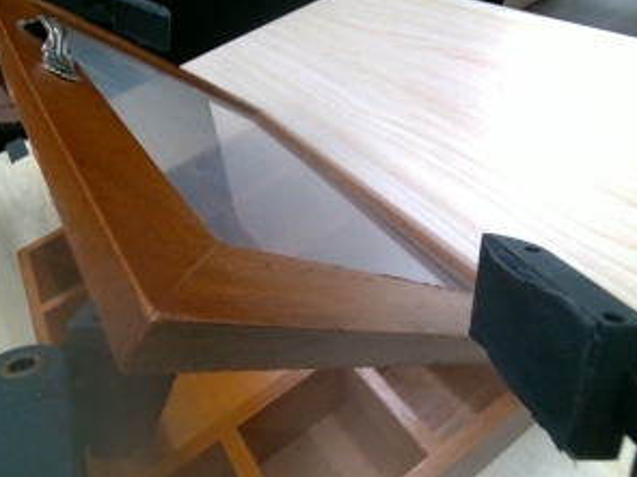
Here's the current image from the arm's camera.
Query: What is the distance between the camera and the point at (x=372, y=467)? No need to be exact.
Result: 22 cm
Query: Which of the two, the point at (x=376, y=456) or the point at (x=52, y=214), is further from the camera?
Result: the point at (x=52, y=214)
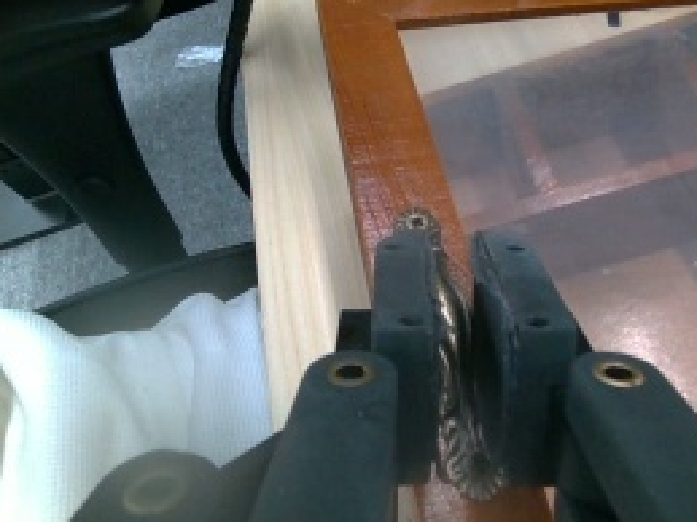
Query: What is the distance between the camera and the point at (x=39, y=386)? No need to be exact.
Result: 31 cm
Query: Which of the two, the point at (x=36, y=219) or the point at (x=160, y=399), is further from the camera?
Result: the point at (x=36, y=219)
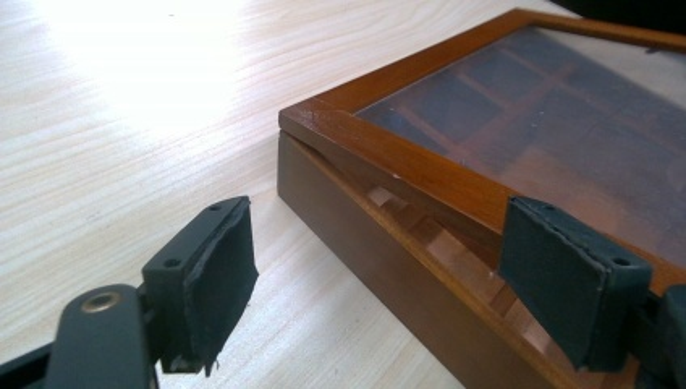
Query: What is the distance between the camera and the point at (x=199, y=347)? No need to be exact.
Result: 7 cm
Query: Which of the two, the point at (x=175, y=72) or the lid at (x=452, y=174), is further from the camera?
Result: the point at (x=175, y=72)
